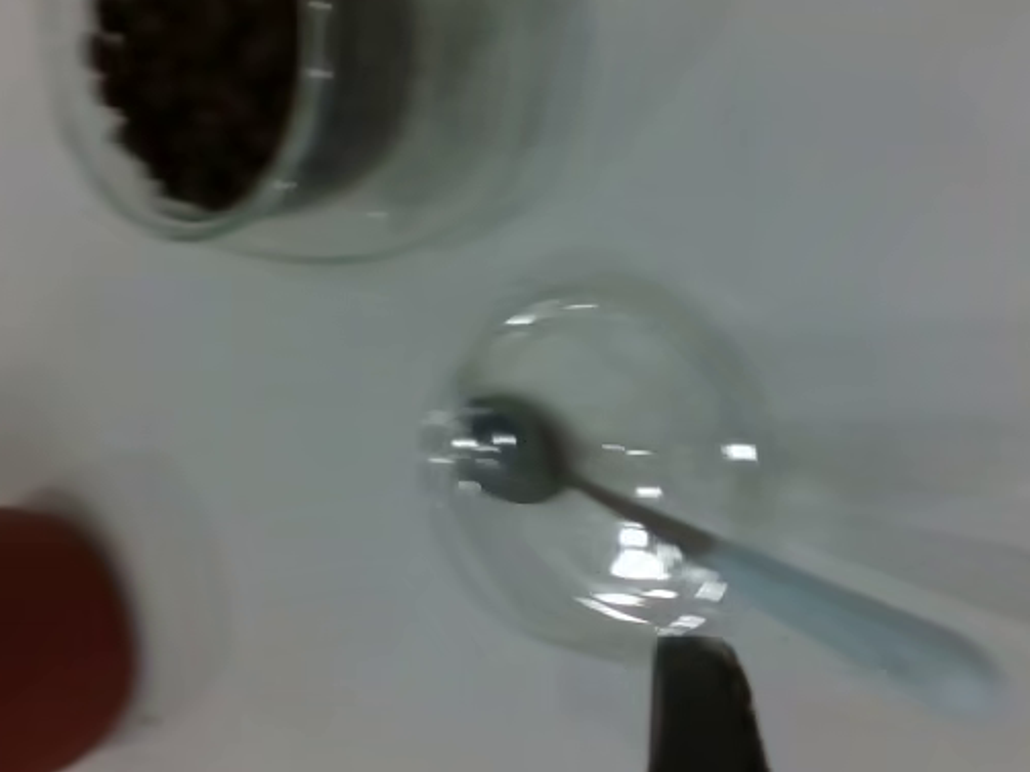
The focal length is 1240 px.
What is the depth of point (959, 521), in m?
0.249
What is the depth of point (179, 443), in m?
0.398
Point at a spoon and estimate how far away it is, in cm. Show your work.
Position in the image: (515, 447)
Opposite edges: (464, 426), (997, 693)
Span in pixels = sqrt((997 - 464)**2 + (693 - 426)**2) = 596 px
True span ~ 13.7 cm
Distance = focal length * true span / span in pixels = 1240 * 13.7 / 596 = 28.5 cm
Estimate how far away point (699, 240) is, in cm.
27.6
